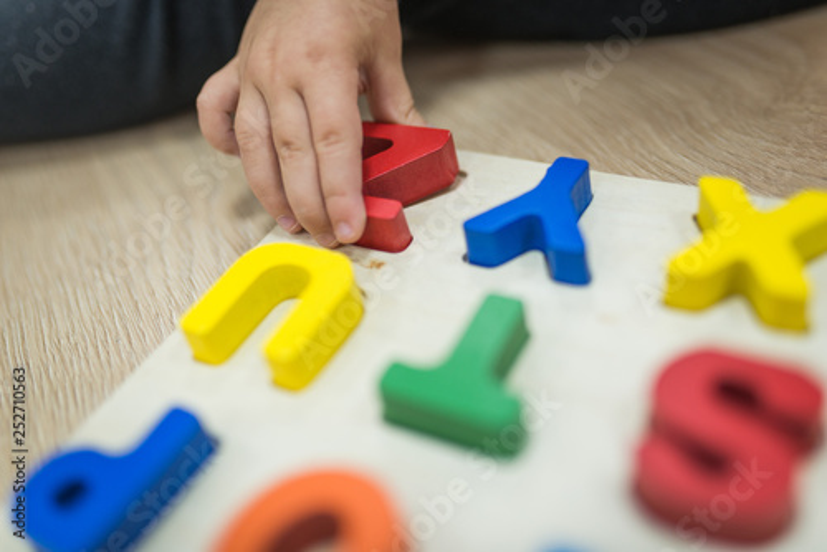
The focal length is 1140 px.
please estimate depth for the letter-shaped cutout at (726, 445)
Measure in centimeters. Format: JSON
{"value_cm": 22.1}
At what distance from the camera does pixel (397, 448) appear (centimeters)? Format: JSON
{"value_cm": 24.2}
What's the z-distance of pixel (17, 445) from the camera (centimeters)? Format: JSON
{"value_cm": 26.9}
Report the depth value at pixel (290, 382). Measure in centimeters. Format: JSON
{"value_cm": 25.5}
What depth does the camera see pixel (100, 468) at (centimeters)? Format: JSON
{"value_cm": 23.7}
